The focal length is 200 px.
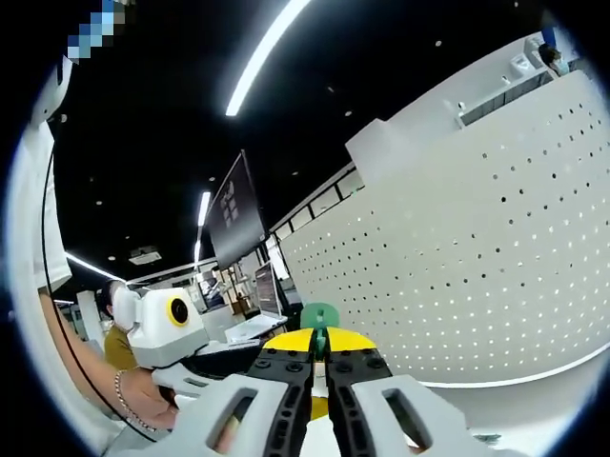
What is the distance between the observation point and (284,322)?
73.4 centimetres

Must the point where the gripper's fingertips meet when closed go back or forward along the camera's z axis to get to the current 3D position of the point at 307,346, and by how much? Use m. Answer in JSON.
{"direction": "back", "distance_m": 0.045}

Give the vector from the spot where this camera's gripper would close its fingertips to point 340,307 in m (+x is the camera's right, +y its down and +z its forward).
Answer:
(0.038, 0.095, 0.261)

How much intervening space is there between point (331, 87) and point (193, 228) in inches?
150.43

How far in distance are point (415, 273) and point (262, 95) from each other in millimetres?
2397

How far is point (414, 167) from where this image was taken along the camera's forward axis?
0.732 ft

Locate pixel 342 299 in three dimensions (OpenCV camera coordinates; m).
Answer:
(0.051, 0.128, 0.379)

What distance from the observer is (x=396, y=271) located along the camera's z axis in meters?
0.28

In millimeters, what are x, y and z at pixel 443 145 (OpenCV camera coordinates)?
(149, -105, 186)

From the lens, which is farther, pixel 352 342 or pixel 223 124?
pixel 223 124

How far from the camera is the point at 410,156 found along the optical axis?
2.37 meters

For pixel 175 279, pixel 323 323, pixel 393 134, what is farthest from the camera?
pixel 175 279

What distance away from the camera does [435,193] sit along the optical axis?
21.1cm

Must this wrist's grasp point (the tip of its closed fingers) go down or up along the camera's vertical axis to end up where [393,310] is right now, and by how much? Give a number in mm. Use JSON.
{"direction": "down", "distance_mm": 68}

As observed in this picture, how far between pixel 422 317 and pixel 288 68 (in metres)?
2.34

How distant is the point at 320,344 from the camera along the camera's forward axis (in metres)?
0.10

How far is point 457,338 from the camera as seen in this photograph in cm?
20.9

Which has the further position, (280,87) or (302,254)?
(280,87)

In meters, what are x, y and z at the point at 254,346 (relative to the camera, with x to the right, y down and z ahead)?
(-0.060, 0.108, 0.166)

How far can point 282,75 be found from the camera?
65.06 inches

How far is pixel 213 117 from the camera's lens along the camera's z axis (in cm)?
175.5

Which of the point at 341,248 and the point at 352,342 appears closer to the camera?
the point at 352,342

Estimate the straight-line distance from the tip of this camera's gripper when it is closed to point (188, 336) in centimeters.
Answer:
13.1

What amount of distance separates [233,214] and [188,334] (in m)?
0.73

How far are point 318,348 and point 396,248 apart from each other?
0.686 feet

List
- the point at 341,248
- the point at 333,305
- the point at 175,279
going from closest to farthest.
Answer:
the point at 341,248 → the point at 333,305 → the point at 175,279

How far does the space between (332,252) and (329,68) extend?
7.543 ft
